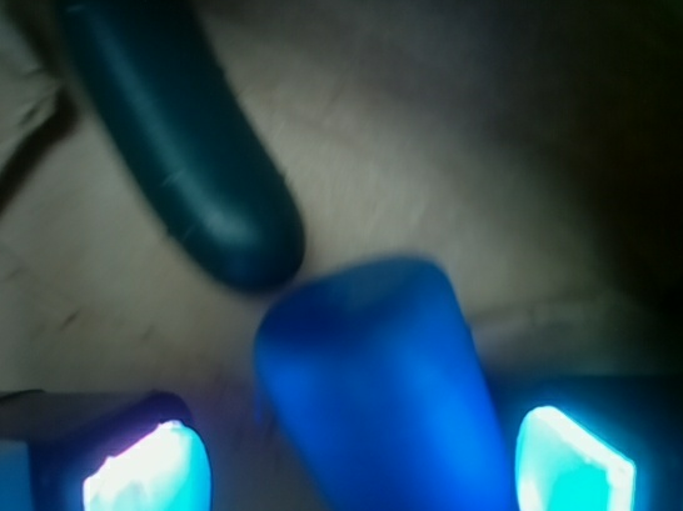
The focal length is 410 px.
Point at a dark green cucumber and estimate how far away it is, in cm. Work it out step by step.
Position in the image: (179, 144)
Edge pixels: (121, 154), (233, 94)
Span in the image = √((233 − 121)² + (154 − 94)²) = 127 px
Real span ≈ 2.4 cm
Distance from the camera = focal length × real span ÷ span in the image = 410 × 2.4 ÷ 127 = 7.7 cm
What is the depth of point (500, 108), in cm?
8.8
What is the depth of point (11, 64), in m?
0.082
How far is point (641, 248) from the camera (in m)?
0.093
